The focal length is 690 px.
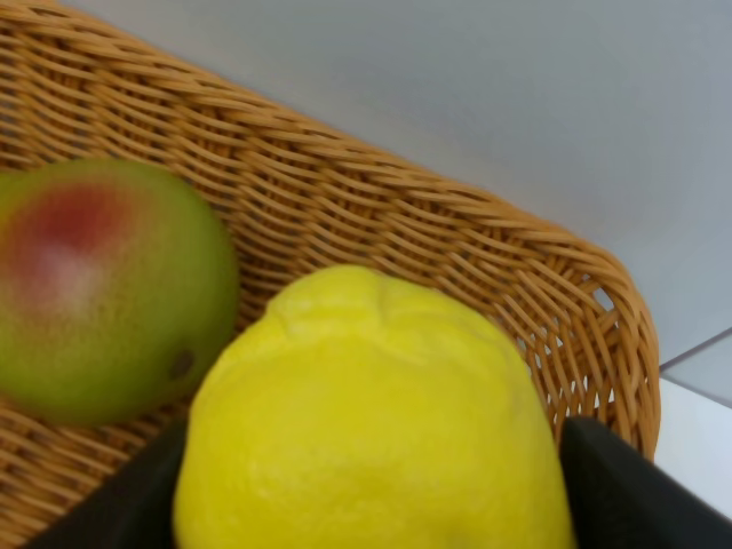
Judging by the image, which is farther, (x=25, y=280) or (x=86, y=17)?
(x=86, y=17)

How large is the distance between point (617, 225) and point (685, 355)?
80mm

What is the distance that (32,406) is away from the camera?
0.533 feet

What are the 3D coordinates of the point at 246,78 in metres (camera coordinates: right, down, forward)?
(-0.037, -0.062, 0.216)

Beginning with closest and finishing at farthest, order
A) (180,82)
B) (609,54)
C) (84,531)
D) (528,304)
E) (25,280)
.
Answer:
(84,531) → (25,280) → (609,54) → (180,82) → (528,304)

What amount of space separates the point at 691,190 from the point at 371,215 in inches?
3.86

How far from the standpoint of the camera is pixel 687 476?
10.3cm

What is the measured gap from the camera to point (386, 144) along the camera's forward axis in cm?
22.2

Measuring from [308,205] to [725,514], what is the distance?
15.2 cm

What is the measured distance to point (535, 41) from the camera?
0.608 feet

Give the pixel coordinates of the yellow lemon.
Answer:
(366, 424)

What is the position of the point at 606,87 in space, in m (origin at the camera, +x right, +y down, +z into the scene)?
(0.067, -0.052, 0.191)

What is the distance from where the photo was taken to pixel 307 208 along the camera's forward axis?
220 millimetres

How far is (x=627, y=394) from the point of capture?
19.4 cm

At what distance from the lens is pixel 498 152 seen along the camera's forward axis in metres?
0.217

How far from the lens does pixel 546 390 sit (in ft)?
0.732

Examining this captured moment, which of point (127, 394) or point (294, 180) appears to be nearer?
point (127, 394)

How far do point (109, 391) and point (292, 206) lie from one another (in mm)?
84
